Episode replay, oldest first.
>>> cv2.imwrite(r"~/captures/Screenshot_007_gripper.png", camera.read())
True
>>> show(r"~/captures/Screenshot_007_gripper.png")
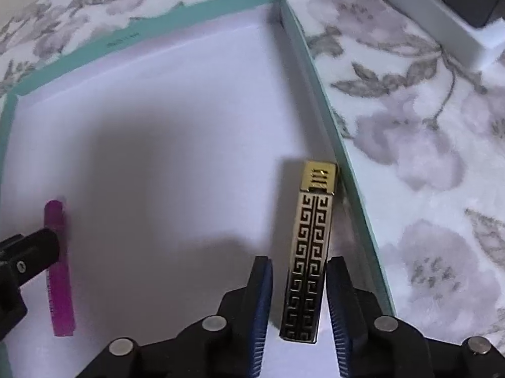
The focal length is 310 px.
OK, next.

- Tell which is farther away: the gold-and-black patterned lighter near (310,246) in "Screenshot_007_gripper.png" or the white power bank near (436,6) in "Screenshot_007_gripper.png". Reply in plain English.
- The white power bank, by depth.
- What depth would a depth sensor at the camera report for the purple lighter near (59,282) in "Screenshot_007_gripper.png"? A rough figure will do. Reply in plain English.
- I'd estimate 130 millimeters.
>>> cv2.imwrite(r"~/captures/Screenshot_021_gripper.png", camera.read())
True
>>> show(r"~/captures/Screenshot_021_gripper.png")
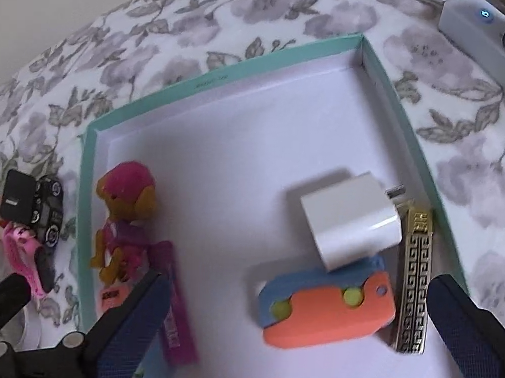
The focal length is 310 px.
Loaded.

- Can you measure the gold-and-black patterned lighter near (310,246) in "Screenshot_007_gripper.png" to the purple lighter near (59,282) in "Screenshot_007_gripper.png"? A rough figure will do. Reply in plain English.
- I get 143 millimeters.
